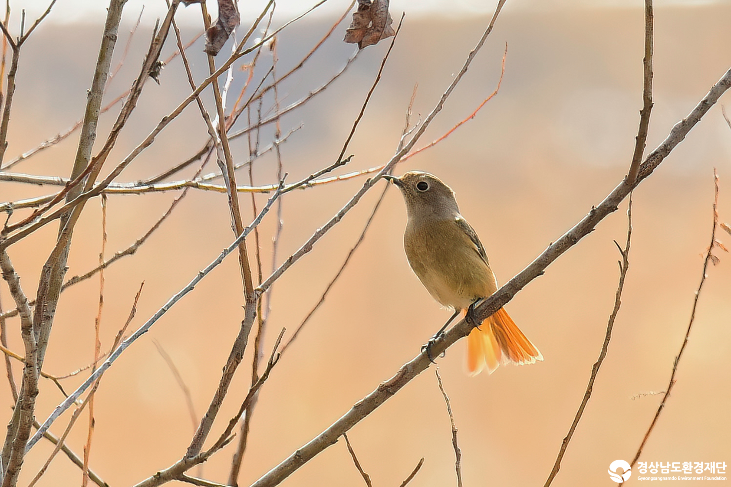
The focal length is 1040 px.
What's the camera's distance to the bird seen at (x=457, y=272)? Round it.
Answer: 0.55 m
